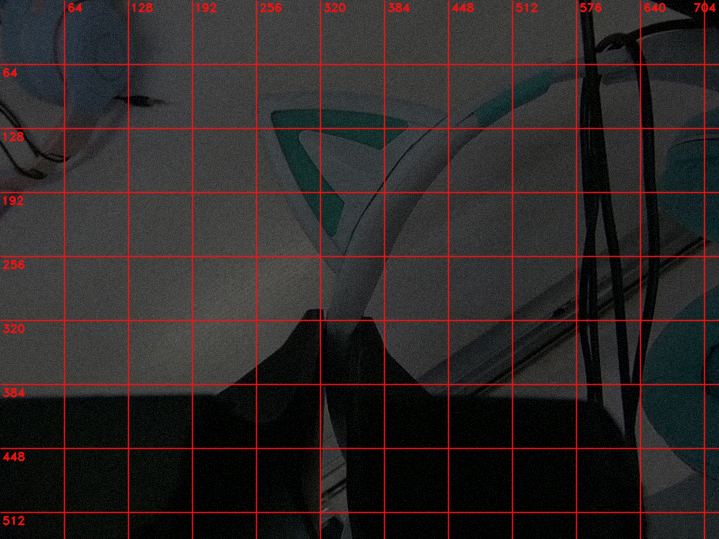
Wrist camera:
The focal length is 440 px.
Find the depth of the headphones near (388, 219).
0.120 m.
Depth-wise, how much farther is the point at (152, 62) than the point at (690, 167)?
0.223 m.
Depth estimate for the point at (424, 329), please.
0.369 m.
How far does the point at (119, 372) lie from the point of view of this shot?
0.367 m.
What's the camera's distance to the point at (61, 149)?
0.329 m.
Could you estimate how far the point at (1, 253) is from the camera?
0.364 m.
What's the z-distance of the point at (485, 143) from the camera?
0.366 m.
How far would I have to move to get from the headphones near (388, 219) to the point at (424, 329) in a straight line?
0.261 m.
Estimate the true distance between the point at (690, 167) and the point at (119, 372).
0.399 m.
